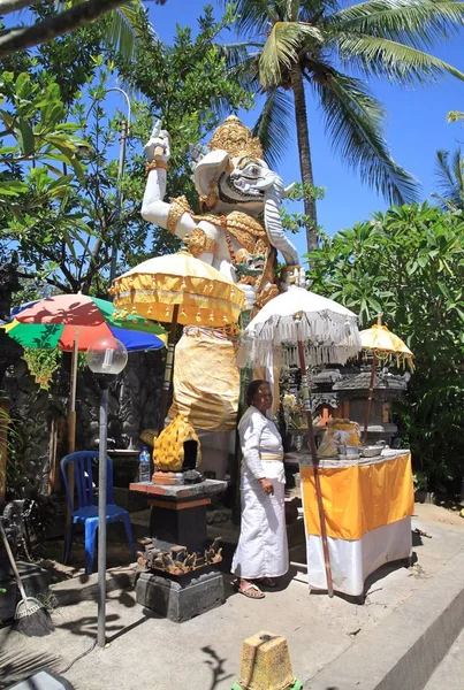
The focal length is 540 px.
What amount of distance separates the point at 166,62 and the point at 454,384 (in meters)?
6.98

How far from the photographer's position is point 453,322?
25.5 ft

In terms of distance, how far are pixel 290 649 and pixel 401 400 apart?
6194mm

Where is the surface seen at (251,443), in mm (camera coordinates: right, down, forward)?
(157, 789, 4355)

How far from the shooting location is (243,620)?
3807 millimetres

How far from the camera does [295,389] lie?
29.9 feet

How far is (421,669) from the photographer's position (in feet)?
11.7

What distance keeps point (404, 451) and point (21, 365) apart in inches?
149

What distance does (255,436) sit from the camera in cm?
437

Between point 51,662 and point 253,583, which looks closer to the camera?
point 51,662

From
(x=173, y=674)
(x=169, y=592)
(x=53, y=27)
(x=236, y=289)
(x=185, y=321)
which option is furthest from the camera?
(x=185, y=321)

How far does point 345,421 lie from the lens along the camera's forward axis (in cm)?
531

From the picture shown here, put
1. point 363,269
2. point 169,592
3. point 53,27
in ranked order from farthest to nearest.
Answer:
point 363,269 → point 169,592 → point 53,27

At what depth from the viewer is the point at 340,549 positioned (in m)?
4.32

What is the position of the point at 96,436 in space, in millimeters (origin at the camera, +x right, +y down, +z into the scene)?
(-1809, 1219, 7230)

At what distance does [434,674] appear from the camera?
3711 millimetres

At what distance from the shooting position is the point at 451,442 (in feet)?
30.1

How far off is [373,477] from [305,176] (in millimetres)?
9076

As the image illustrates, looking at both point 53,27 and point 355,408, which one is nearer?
point 53,27

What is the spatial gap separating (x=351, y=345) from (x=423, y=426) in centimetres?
499

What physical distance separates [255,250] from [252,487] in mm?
2951

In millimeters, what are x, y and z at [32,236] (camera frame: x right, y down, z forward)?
(-2540, -1387, 6926)
